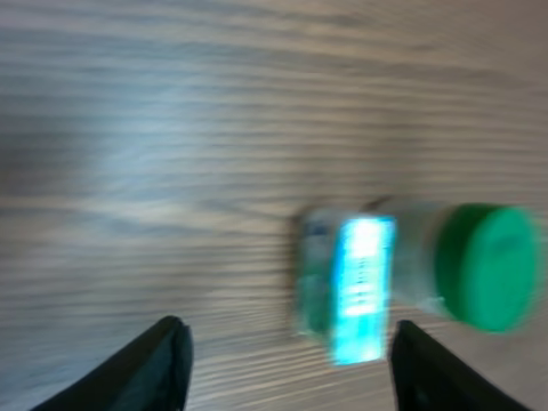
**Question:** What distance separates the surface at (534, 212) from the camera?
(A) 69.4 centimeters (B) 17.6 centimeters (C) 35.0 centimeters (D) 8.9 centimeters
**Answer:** C

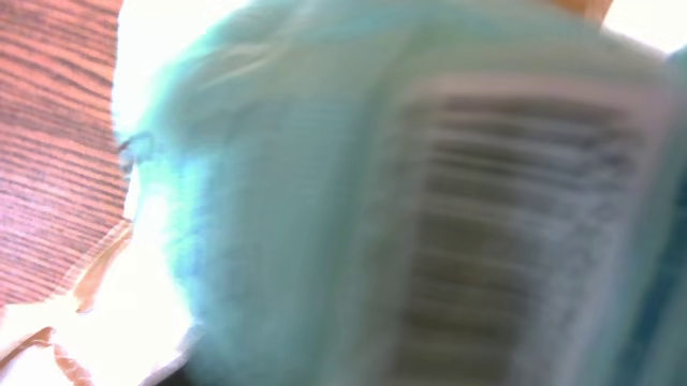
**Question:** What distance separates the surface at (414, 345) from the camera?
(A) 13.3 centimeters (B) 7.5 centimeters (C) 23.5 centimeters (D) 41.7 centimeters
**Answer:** B

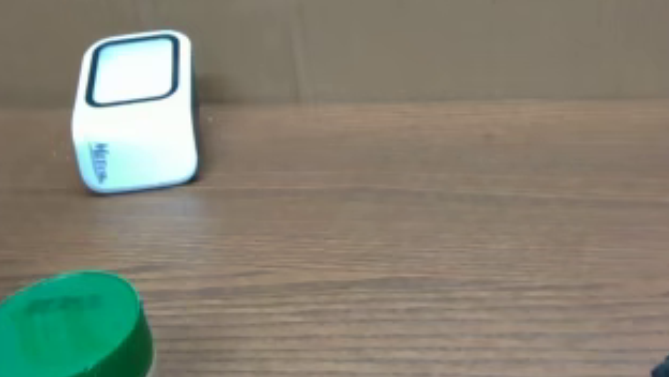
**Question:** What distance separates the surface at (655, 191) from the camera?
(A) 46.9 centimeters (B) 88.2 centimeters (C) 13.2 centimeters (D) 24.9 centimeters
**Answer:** A

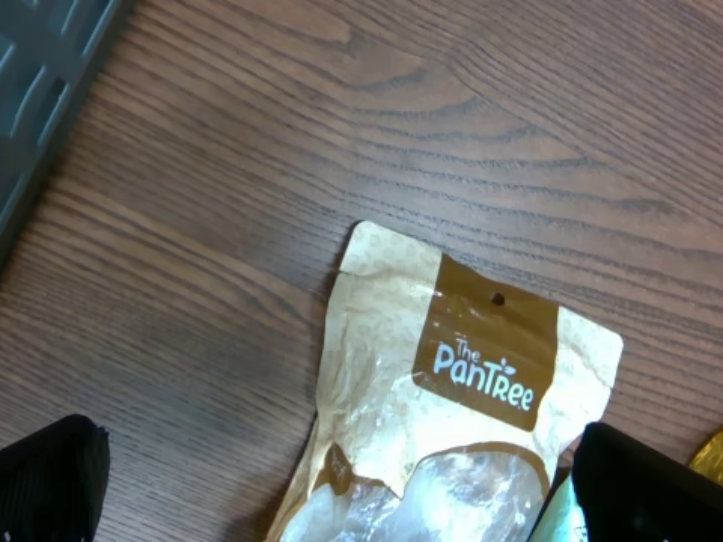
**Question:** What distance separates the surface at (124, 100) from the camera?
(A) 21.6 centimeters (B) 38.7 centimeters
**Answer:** A

